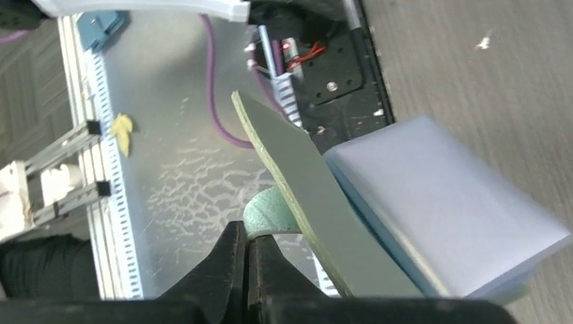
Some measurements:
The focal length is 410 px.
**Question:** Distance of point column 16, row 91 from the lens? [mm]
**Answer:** The depth is 2508 mm.

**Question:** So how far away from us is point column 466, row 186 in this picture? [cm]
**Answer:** The depth is 18.2 cm.

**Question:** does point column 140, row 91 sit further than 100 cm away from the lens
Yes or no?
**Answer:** No.

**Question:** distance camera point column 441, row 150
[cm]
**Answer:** Its depth is about 19.8 cm.

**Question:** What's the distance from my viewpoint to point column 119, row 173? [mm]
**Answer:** It's about 697 mm away.

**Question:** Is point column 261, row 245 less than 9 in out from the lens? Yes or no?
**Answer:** Yes.

